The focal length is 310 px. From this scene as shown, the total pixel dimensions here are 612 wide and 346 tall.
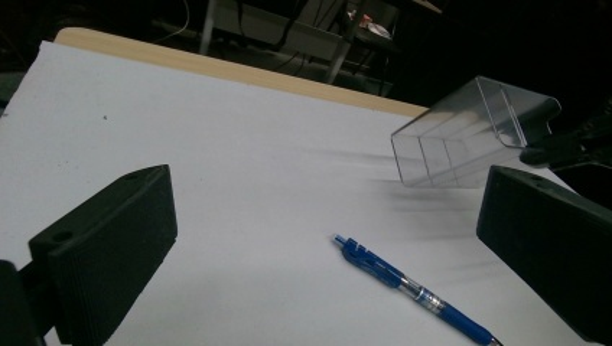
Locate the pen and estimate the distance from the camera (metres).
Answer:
[410,289], 0.238 metres

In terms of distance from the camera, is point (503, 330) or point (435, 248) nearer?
point (503, 330)

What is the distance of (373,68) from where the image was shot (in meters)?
2.521

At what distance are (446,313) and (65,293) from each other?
24.7cm

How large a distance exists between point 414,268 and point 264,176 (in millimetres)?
152

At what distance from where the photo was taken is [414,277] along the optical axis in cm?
25.8

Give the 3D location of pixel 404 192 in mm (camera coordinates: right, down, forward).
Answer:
(109, 21, 348)

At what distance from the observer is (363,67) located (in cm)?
250.8

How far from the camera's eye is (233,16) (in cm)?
150.3

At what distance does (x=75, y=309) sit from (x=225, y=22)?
66.21 inches

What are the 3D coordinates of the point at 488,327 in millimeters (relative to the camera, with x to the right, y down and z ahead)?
(145, 124, 248)

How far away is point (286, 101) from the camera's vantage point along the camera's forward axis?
0.397 meters

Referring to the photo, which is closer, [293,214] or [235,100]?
[293,214]

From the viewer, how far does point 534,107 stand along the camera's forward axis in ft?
1.003

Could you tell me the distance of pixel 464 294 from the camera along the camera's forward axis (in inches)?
10.43

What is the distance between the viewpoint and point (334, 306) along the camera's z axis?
21.0 centimetres

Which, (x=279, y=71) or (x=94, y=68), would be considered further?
(x=279, y=71)

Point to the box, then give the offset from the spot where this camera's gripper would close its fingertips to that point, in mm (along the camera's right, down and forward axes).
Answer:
(468, 133), offset (131, -37, 159)

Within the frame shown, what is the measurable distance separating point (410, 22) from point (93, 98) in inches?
80.48
